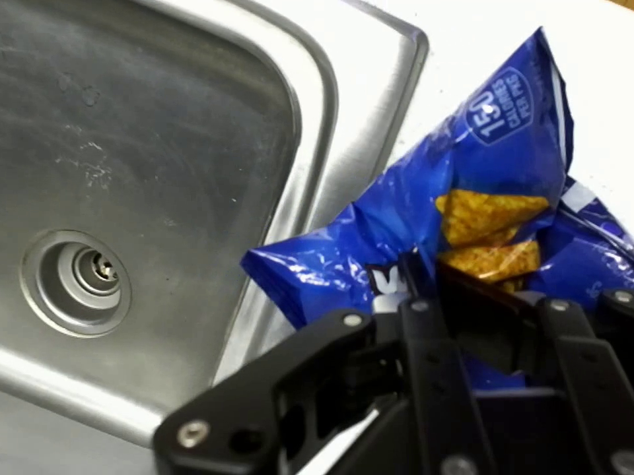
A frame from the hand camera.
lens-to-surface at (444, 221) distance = 149 mm
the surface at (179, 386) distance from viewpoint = 506 mm
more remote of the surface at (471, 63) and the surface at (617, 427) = the surface at (471, 63)
